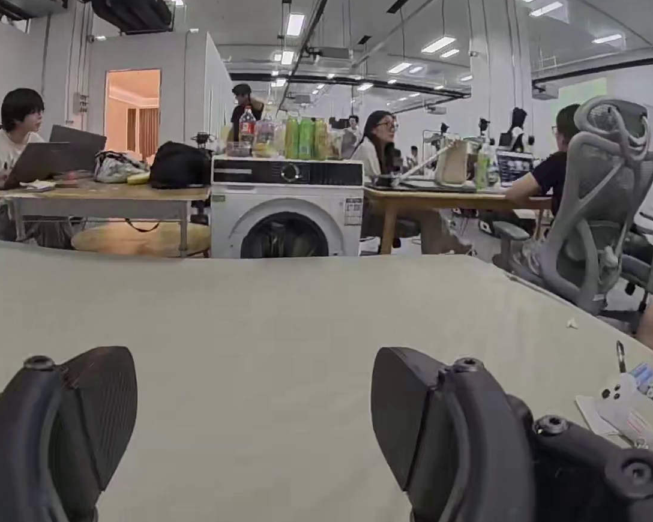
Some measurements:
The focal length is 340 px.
Operator: What depth does the camera see the spot at 527,306 at?
Robot: 2.4 ft from the camera.
Operator: What depth does the camera see the spot at 468,197 at?
Robot: 4.4 ft from the camera.
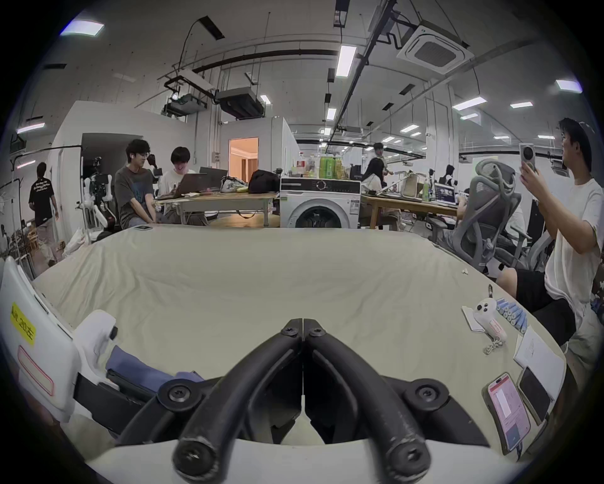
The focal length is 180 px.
Operator: What depth does the camera see the spot at 431,139 at?
Robot: 14.5 ft from the camera.
Operator: What depth does the camera see the spot at 343,225 at?
Robot: 4.3 ft from the camera.
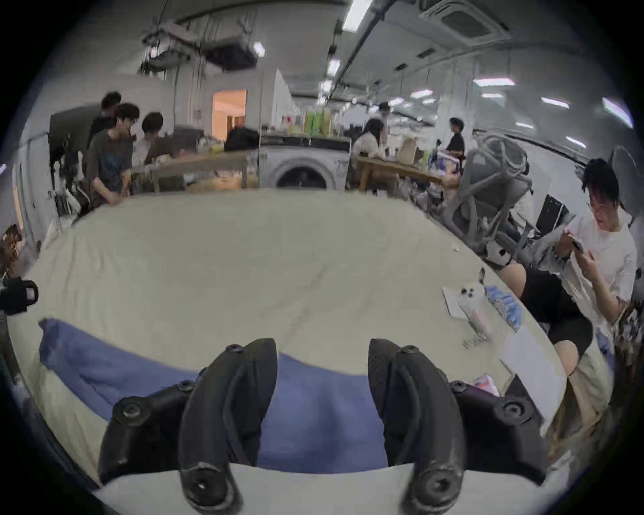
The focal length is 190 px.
Operator: What depth does the camera see the spot at 323,418 at?
Robot: 0.5 ft from the camera.
Operator: What depth does the camera see the spot at 362,297 at?
Robot: 1.1 ft from the camera.
